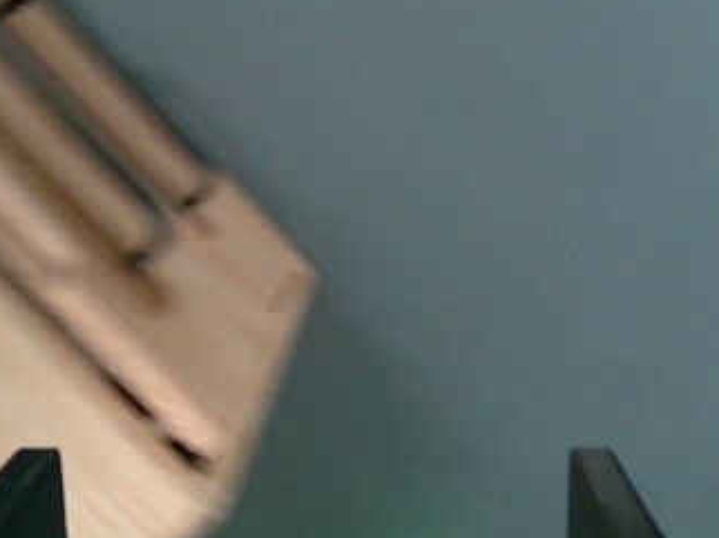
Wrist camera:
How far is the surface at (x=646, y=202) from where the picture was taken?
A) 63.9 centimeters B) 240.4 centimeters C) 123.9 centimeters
A
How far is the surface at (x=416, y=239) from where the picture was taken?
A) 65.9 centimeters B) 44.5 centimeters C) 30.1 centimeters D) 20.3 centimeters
A
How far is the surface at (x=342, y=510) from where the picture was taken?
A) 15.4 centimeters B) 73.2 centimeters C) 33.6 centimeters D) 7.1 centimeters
B
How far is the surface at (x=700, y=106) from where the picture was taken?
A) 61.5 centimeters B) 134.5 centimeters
A
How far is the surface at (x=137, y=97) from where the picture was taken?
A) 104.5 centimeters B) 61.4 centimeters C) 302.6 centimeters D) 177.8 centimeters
B
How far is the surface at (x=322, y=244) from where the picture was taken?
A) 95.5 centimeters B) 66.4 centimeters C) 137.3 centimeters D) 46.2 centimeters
B
